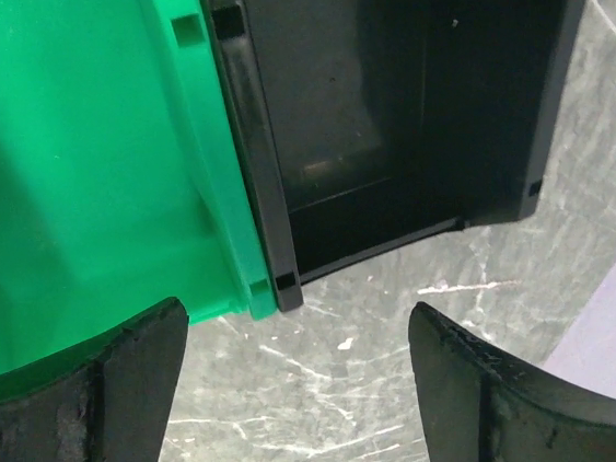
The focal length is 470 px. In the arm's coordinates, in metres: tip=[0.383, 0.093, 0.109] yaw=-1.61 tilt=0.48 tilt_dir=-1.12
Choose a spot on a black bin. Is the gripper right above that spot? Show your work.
Black bin: pixel (395, 80)
Spot straight below the gripper: (274, 269)
Offset right in the image ≈ 0.092 m
Offset up in the image ≈ 0.030 m
Image right, in the arm's axes = (cos(yaw), sin(yaw)) = (cos(-1.61), sin(-1.61)) = (-0.039, -0.999)
Image up, in the arm's axes = (-sin(yaw), cos(yaw)) = (0.999, -0.039)
Move = offset right * image right + offset up * image up = 0.092 * (-0.039, -0.999) + 0.030 * (0.999, -0.039) = (0.026, -0.093) m
New position = tip + move = (0.383, 0.093) + (0.026, -0.093) = (0.409, 0.000) m
Length of the move = sqrt(0.026^2 + (-0.093)^2) = 0.097 m
Lined up (within 0.02 m)? 0.097 >= 0.02, so no
